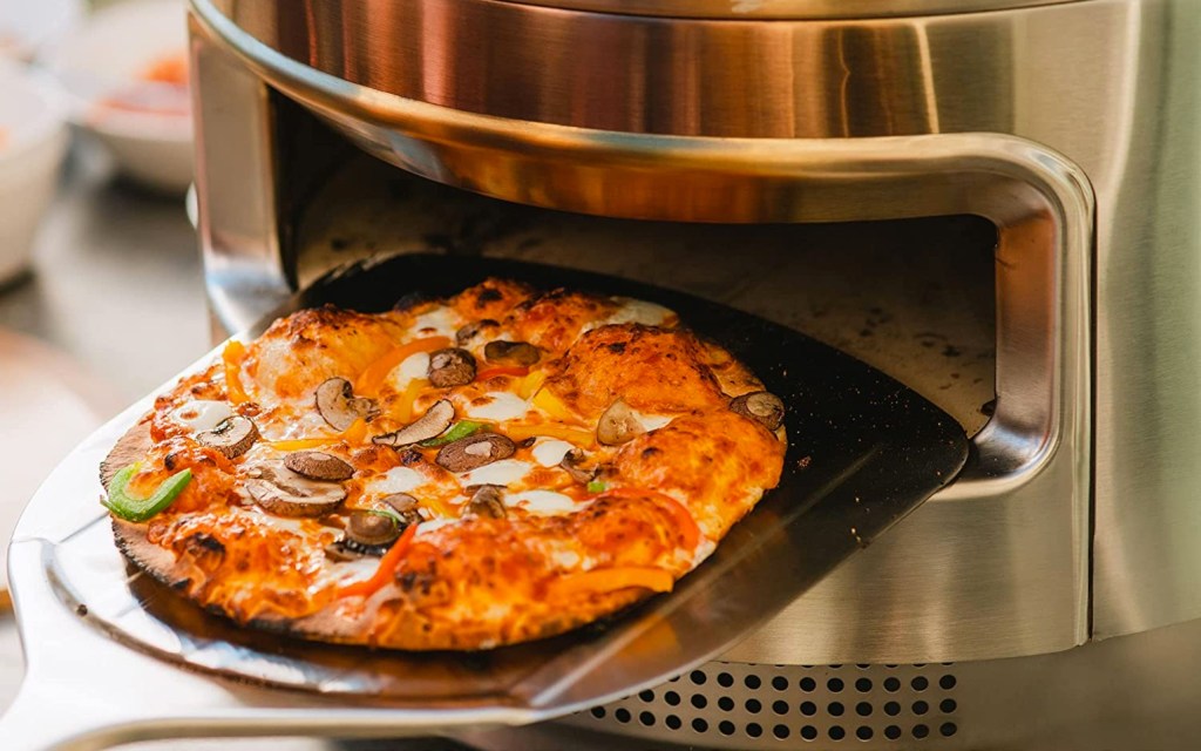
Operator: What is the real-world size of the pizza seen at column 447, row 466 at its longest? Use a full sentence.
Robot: The real-world length of the pizza seen at column 447, row 466 comes to approximately 26.6 cm.
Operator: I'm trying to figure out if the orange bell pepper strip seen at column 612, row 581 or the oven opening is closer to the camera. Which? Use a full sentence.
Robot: Weighing the orange bell pepper strip seen at column 612, row 581 against the oven opening for camera distance, the nearer is the orange bell pepper strip.
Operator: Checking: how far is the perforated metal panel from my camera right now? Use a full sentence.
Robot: From the viewpoint of this photo, the perforated metal panel is 100.9 cm away.
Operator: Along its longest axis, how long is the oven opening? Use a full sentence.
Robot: Tip to tip, the oven opening measures about 34.9 cm.
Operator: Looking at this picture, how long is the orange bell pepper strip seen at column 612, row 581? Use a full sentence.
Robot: Lengthwise, the orange bell pepper strip seen at column 612, row 581 comes in at around 4.5 cm.
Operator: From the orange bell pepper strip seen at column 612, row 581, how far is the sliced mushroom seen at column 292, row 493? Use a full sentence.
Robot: The straight-line distance between the orange bell pepper strip seen at column 612, row 581 and the sliced mushroom seen at column 292, row 493 is 13.5 cm.
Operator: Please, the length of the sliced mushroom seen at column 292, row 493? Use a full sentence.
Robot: Lengthwise, the sliced mushroom seen at column 292, row 493 comes in at around 3.8 cm.
